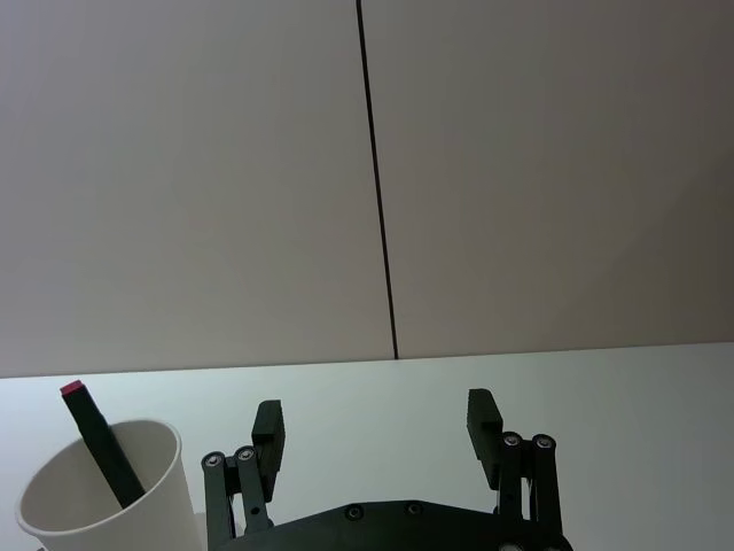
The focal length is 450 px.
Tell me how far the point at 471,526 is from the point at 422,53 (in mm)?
387

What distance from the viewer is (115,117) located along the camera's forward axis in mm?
444

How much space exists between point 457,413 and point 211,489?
0.338 m

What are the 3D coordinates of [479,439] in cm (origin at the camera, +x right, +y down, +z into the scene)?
(4.1, 5.8, 16.1)

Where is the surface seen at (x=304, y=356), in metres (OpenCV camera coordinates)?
(-0.072, 0.097, 0.546)

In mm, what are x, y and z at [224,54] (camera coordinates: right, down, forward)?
(-129, -204, 413)

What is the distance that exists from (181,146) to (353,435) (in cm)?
33.3

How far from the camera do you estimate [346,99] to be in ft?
1.378

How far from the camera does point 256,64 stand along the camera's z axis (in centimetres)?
41.4

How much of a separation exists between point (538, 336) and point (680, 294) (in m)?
0.148

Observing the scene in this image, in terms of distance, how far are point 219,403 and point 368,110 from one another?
1.134 feet

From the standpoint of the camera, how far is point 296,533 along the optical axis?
11.0 cm

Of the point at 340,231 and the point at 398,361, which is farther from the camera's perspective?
the point at 398,361

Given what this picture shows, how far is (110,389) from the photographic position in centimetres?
53.8

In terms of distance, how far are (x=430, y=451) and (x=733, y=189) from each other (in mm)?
367

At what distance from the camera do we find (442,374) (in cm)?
49.8

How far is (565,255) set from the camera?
46.2 centimetres

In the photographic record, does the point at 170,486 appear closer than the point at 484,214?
Yes

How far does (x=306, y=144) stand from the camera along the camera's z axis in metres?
0.440

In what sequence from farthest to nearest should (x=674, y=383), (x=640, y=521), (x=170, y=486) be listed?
1. (x=674, y=383)
2. (x=640, y=521)
3. (x=170, y=486)

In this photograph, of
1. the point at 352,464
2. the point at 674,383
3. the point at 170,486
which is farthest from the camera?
the point at 674,383

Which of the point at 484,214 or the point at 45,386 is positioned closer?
the point at 484,214

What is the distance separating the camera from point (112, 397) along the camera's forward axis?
524 millimetres
